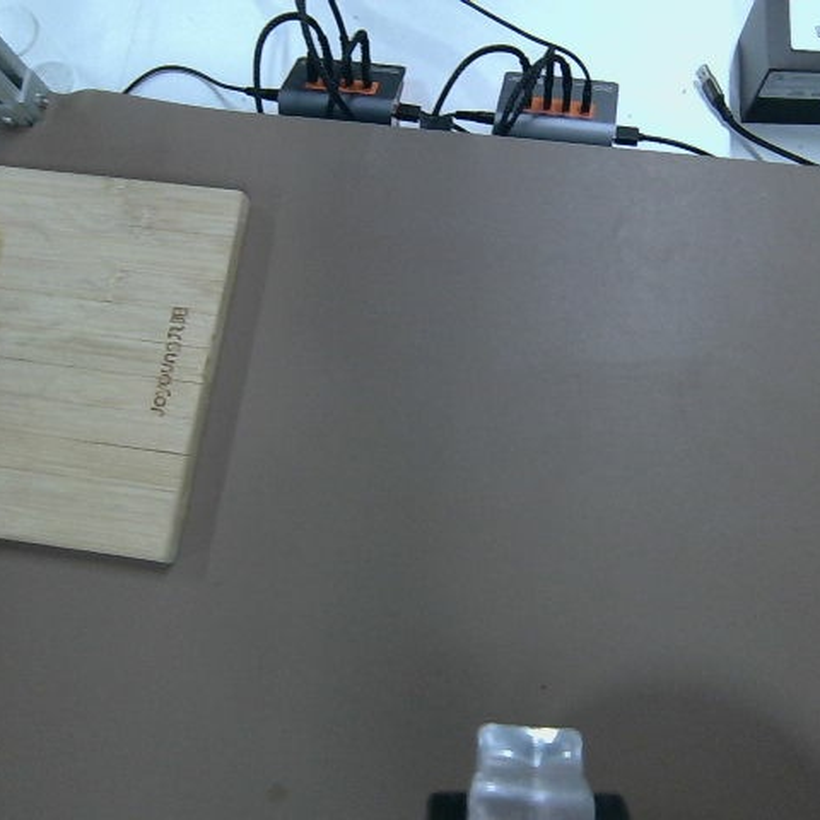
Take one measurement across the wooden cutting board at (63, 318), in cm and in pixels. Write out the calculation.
True span ≈ 23.9 cm
Edge pixels: (38, 542), (79, 176)
Span in pixels = √((79 - 38)² + (542 - 176)²) = 368 px
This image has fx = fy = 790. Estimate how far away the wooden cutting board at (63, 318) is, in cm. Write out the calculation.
Depth = focal length × true span / span in pixels = 790 × 23.9 / 368 = 51.3 cm
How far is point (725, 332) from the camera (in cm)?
49.0
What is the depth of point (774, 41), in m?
0.57
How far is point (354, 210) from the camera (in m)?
0.52
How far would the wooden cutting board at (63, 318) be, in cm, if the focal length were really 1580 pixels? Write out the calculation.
Depth = focal length × true span / span in pixels = 1580 × 23.9 / 368 = 102.6 cm
